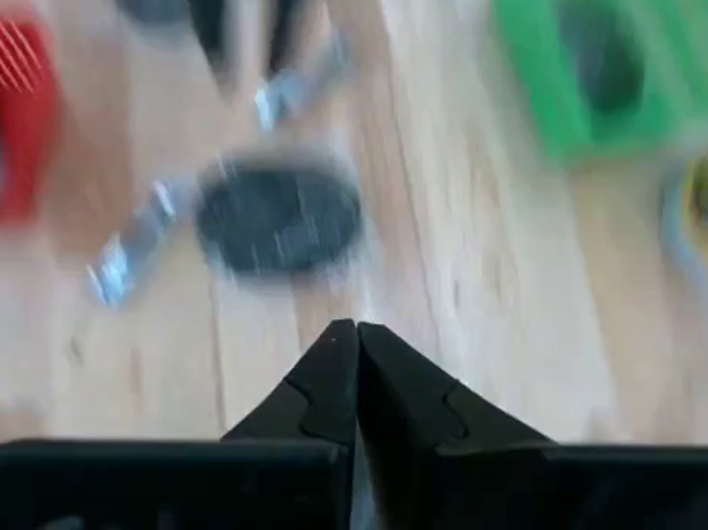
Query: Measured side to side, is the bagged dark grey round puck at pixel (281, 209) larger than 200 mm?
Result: No.
